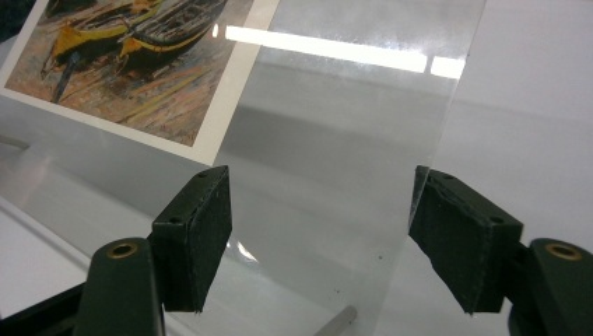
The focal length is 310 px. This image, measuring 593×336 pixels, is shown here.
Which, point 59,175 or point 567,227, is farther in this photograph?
point 59,175

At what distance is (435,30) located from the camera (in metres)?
0.281

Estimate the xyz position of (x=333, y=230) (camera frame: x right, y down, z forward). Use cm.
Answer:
(2.1, 3.5, 17.2)

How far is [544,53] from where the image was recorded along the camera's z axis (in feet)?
0.776

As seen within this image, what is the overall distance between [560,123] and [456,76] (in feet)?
0.247

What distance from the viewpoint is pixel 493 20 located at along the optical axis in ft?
0.905

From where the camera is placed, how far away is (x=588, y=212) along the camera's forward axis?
15.6cm

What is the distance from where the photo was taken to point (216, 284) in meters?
0.163

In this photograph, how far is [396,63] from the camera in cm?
25.8

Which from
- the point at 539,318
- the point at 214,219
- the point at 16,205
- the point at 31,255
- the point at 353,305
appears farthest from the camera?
the point at 16,205

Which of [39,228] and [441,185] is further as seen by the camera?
[39,228]

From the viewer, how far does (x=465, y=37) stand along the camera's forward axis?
26.7cm

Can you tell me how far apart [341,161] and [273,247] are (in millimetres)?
72

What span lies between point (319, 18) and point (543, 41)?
7.98 inches

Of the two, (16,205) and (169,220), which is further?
(16,205)

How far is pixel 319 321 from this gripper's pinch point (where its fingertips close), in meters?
0.073

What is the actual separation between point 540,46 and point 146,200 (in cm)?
32.4

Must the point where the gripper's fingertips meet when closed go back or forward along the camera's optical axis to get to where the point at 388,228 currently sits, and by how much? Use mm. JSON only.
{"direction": "forward", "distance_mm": 55}

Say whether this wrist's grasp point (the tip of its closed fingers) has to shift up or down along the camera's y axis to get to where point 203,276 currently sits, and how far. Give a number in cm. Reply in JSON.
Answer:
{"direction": "down", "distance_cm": 2.1}

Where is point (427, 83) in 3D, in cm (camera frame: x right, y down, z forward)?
(10.3, -6.6, 23.7)

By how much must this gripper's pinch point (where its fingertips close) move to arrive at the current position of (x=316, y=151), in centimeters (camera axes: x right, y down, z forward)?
(0.6, -1.7, 9.8)

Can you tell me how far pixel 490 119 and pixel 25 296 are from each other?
0.310m

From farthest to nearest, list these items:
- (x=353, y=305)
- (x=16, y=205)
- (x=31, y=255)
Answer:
1. (x=16, y=205)
2. (x=31, y=255)
3. (x=353, y=305)

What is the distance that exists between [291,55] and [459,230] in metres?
0.251

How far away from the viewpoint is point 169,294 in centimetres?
7.1

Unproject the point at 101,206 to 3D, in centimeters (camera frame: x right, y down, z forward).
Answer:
(-13.5, 2.7, 21.0)

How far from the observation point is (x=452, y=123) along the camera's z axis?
0.680ft
